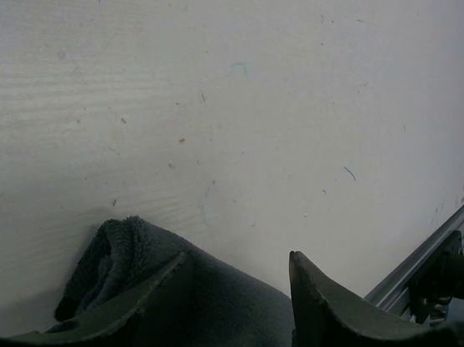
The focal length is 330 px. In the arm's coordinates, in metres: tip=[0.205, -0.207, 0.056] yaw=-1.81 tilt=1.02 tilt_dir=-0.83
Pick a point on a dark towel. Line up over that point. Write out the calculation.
Dark towel: pixel (240, 324)
Spot straight below the gripper: (184, 241)
Error right in the image ≈ 0.009 m
Error up in the image ≈ -0.039 m
Image right, in the arm's axes = (cos(yaw), sin(yaw)) = (cos(-1.81), sin(-1.81)) = (-0.237, -0.972)
Image up, in the arm's axes = (-sin(yaw), cos(yaw)) = (0.972, -0.237)
Move = error right * image right + error up * image up = 0.009 * (-0.237, -0.972) + (-0.039) * (0.972, -0.237) = (-0.040, 0.000) m
Target = tip + move = (0.205, -0.207) + (-0.040, 0.000) = (0.165, -0.207) m
Distance to move = sqrt((-0.040)^2 + 0.000^2) = 0.040 m
Lined up before the move (within 0.02 m)? 0.040 >= 0.02, so no
